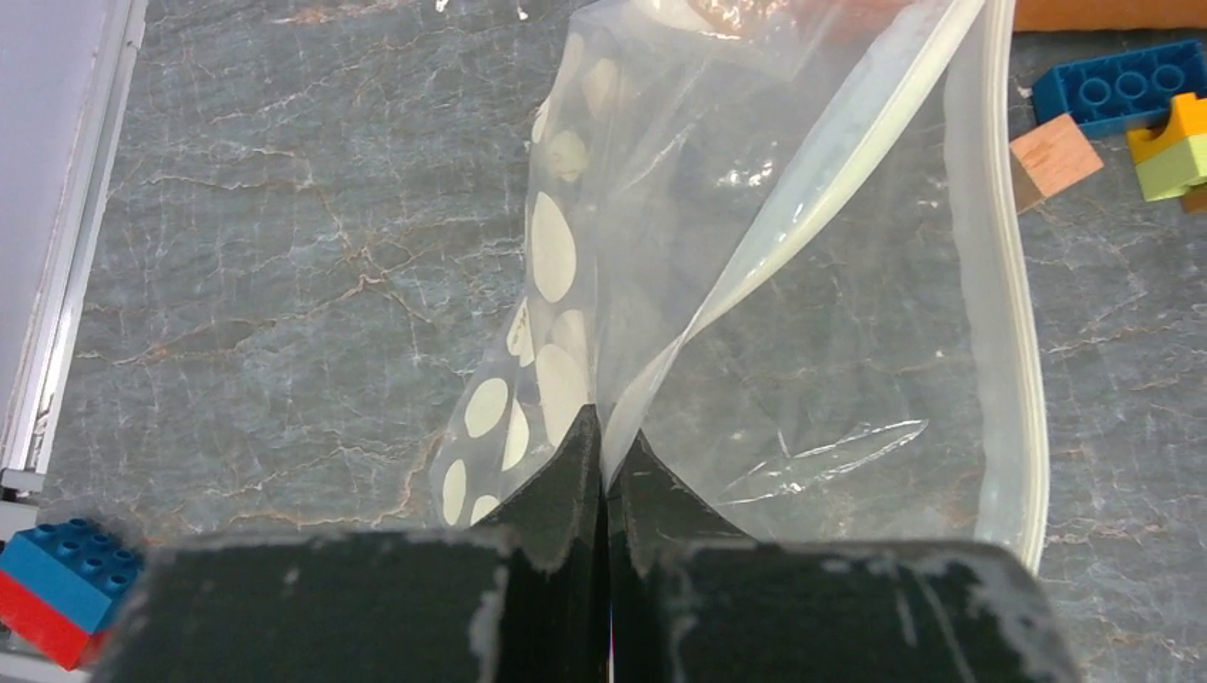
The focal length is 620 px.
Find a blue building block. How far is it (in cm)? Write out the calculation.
Position in the image: (1116, 88)
Opposite edges: (1115, 55), (1128, 128)
Size in pixels = √((1128 - 1115)² + (128 - 55)²) = 74 px
Physical size ≈ 3.5 cm
Distance = focal length · physical size / size in pixels = 620 · 3.5 / 74 = 29.3 cm
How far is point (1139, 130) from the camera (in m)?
0.292
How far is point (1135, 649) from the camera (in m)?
0.272
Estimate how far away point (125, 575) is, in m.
0.304
